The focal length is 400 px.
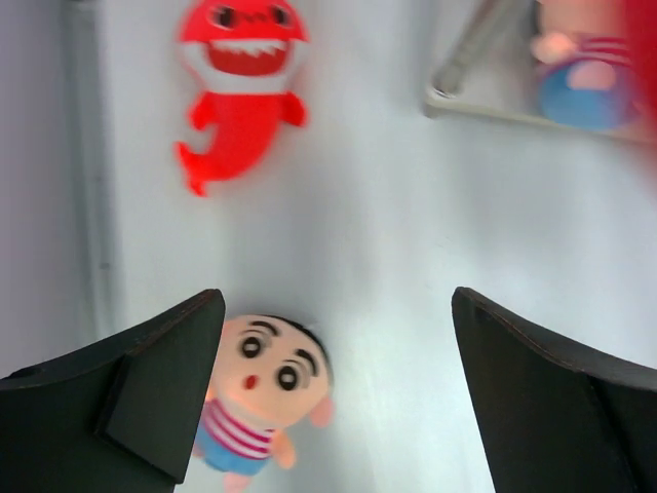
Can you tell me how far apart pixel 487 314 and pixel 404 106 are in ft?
1.345

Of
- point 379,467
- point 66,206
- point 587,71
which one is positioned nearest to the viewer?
point 587,71

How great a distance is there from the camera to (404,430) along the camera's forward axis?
45.3 centimetres

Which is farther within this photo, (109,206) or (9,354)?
(109,206)

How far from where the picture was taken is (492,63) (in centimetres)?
41.7

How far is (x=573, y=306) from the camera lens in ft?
1.522

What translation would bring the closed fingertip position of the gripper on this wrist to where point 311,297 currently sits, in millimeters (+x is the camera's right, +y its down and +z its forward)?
(-26, 38, 312)

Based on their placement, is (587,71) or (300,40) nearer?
(587,71)

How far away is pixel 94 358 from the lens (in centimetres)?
8.3

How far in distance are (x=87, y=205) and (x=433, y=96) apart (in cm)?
42.6

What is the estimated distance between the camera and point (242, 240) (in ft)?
1.525

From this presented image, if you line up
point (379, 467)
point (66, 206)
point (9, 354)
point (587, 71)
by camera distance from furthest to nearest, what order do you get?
point (66, 206) > point (379, 467) > point (9, 354) > point (587, 71)

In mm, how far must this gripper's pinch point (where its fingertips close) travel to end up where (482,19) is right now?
263

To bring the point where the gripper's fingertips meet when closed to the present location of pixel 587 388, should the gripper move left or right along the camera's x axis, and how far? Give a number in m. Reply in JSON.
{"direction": "right", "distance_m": 0.042}

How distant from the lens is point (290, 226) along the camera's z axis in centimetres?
46.6

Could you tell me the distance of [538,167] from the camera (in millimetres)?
474

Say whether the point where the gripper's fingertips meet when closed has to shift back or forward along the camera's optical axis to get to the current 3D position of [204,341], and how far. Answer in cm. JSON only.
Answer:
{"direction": "back", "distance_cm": 2.0}

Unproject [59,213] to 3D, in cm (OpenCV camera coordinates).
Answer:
(-32.7, -4.0, 47.3)

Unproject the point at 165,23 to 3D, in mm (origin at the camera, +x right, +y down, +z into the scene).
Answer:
(-203, -271, 481)

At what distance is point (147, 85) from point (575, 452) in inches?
21.11

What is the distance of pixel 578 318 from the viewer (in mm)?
463

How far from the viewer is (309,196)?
0.469 m

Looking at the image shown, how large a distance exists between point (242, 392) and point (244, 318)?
7.2 cm

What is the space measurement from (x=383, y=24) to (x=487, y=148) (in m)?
0.196

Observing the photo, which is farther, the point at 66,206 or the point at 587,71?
the point at 66,206

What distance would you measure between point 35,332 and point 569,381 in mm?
504

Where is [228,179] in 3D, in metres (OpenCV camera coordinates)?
(-0.118, -0.076, 0.449)
